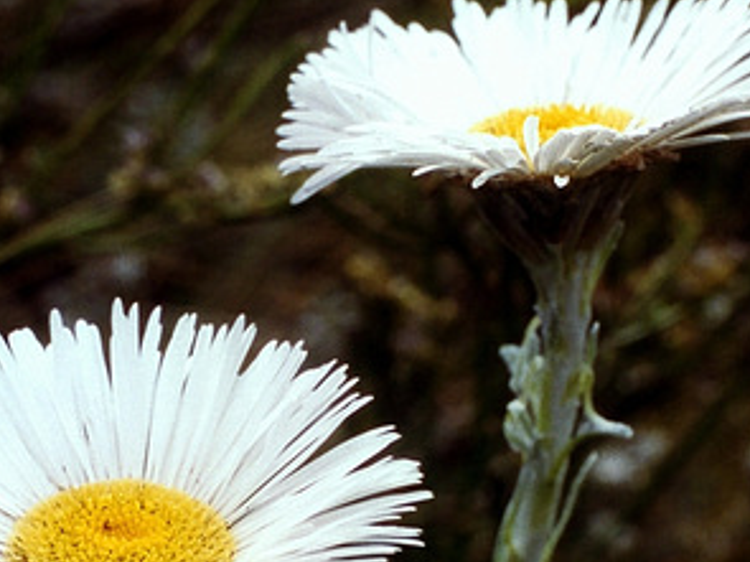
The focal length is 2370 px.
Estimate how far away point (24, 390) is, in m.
0.212
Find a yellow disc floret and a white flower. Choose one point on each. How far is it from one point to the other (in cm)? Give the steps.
Yellow disc floret: pixel (120, 545), depth ≈ 20.0 cm
White flower: pixel (123, 520), depth ≈ 20.4 cm
Offset across the image ≈ 0.2 cm
Depth offset = 20.4 - 20.0 = 0.4 cm
Total distance = √(offset across the image² + depth offset²) = √(0.2² + 0.4²) = 0.4 cm
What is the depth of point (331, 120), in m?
0.211
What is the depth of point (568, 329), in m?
0.209
